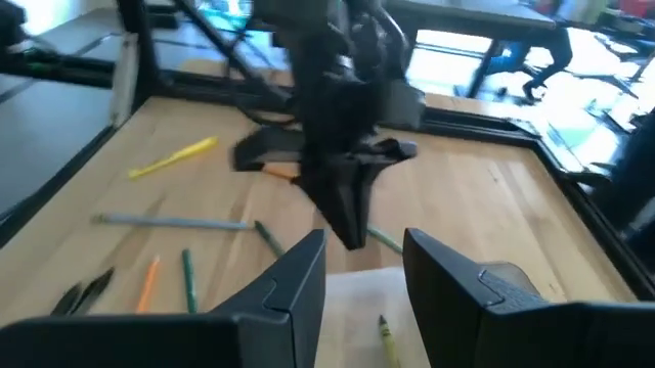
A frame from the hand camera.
Could you estimate how far the spot at pixel (555, 224) is from the camera? Give it in centimetres. Answer: ~48.4 cm
depth of the spot at pixel (287, 183)
Give it in centimetres. Answer: ~47.3 cm
Is distance camera to the spot at pixel (555, 245) smaller than 30 cm? Answer: no
How far into the scene is the spot at pixel (220, 258), counting from the camera? Give it in centimetres. Answer: ~36.8 cm
Can you see whether the spot at pixel (338, 276) or the spot at pixel (606, 309) is farther from the camera? Answer: the spot at pixel (338, 276)
Looking at this photo, what's the depth of the spot at pixel (386, 244)? Give it in centimetres. Answer: ~41.4 cm
how far is it the spot at pixel (606, 309) to the spot at pixel (386, 244)
Give it in centimetres. Answer: ~38.5 cm
Find the distance between the spot at pixel (338, 276) and the spot at pixel (220, 258). Give it in centimetres. Answer: ~13.2 cm
